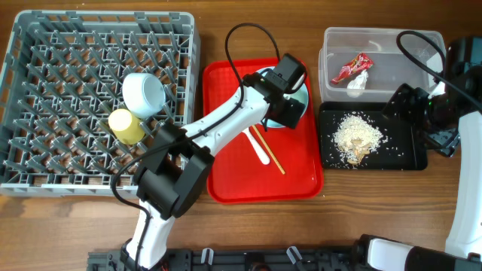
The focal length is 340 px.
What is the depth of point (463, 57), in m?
0.502
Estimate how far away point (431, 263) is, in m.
0.425
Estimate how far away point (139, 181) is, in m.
0.521
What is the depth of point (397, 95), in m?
0.623
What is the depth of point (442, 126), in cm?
54.8
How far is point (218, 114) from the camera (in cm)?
54.4
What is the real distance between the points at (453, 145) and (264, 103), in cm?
34.4
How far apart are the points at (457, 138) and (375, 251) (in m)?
0.254
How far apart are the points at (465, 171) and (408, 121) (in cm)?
17.6
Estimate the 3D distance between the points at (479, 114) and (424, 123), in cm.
15.8
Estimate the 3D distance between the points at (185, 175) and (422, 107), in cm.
40.8
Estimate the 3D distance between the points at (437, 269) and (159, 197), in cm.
37.4
